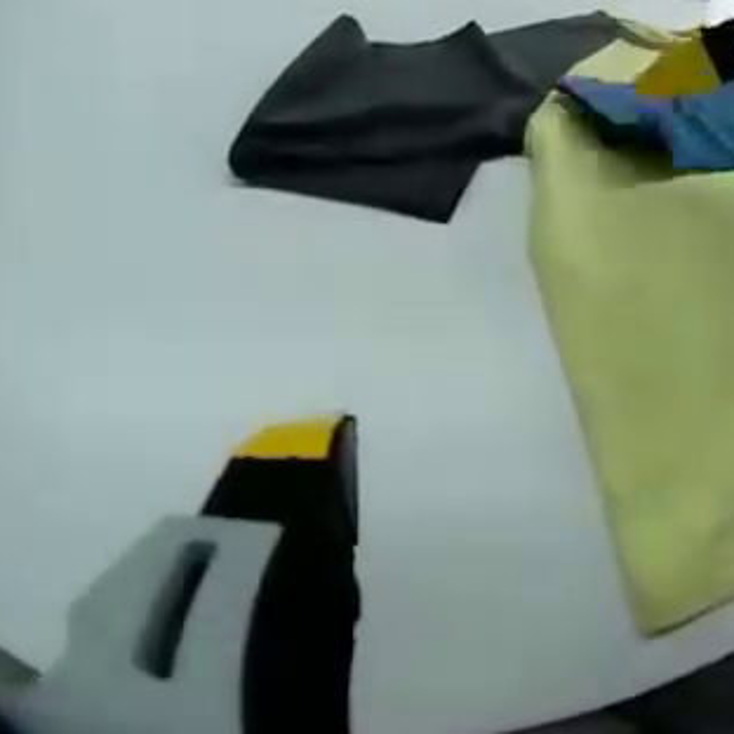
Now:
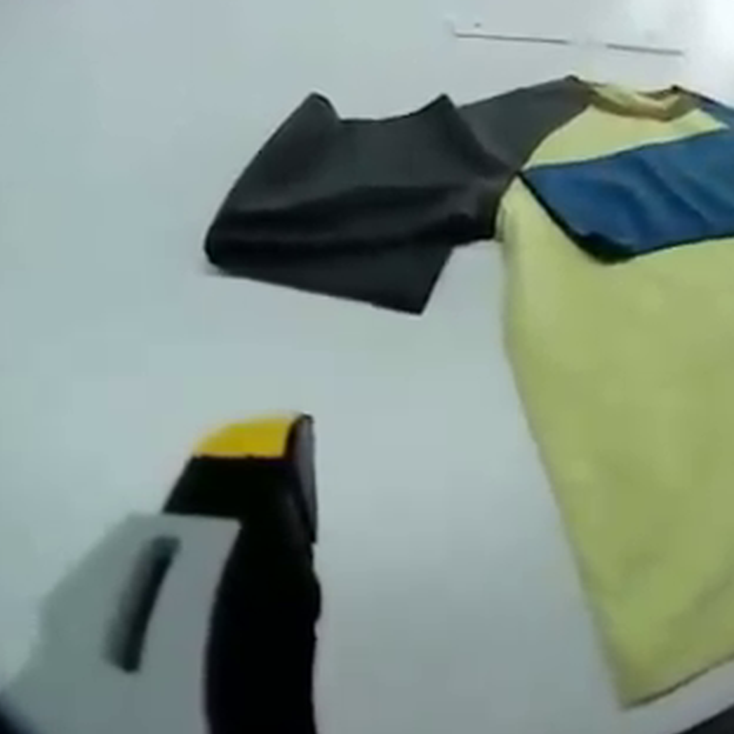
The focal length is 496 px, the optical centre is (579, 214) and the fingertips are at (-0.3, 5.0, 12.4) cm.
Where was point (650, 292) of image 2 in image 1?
[675, 216]
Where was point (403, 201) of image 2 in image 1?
[431, 117]
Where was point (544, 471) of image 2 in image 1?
[568, 385]
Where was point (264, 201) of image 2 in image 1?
[291, 114]
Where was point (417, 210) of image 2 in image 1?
[445, 126]
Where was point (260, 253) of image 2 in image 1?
[285, 164]
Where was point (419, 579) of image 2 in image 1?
[443, 500]
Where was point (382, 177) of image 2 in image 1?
[410, 95]
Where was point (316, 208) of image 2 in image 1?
[343, 122]
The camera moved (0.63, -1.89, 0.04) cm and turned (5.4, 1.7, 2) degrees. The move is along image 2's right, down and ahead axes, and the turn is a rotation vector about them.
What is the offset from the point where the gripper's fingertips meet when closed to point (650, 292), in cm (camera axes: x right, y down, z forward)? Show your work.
In image 1: (675, 216)
Lens distortion: too large to triangulate
Depth ≈ 27.0 cm
Right of the camera = (x − centre x) × depth ÷ focal length = (650 − 579) × 27.0 ÷ 496 = 3.9 cm
Down from the camera = (y − centre y) × depth ÷ focal length = (292 − 214) × 27.0 ÷ 496 = 4.2 cm
Offset = (right, down, depth) − fingertips = (3.9, 4.2, 27.0) − (-0.3, 5.0, 12.4) = (4.2, -0.8, 14.6) cm
Between the fingers? no
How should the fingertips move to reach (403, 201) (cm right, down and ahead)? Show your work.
In image 1: (431, 117)
Lens distortion: too large to triangulate
Depth ≈ 27.1 cm
Right of the camera ≈ -10.0 cm
Down from the camera ≈ -0.8 cm
Offset = (right, down, depth) − fingertips = (-10.0, -0.8, 27.1) − (-0.3, 5.0, 12.4) = (-9.7, -5.8, 14.7) cm
Between the fingers? no
